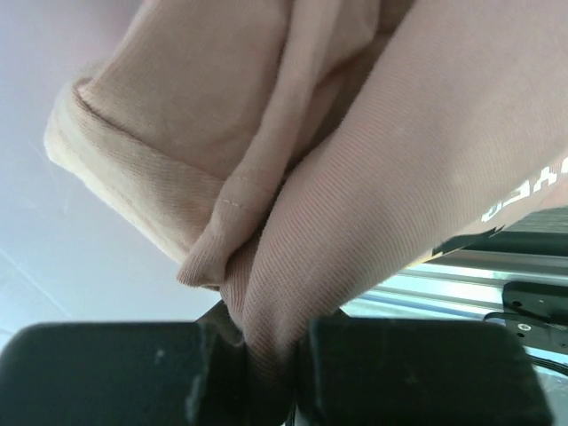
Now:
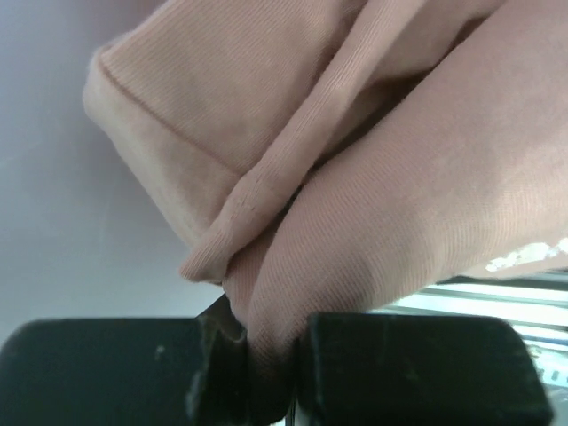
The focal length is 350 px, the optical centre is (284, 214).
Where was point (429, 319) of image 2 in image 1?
on the gripper
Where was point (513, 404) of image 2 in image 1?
on the gripper
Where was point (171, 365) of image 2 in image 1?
on the gripper
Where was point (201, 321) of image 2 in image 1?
on the gripper
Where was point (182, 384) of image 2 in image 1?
on the gripper
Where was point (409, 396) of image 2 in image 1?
on the gripper
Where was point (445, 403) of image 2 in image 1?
on the gripper
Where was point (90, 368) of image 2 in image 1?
on the gripper
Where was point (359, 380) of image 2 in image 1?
on the gripper
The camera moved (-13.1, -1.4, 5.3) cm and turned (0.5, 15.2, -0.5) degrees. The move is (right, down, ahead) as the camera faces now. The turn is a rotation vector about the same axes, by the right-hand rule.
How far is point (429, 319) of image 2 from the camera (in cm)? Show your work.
In image 1: it moves with the camera, so can't triangulate
Depth ~ 3.5 cm
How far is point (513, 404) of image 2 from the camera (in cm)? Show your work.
In image 1: it moves with the camera, so can't triangulate
Depth ~ 3.0 cm
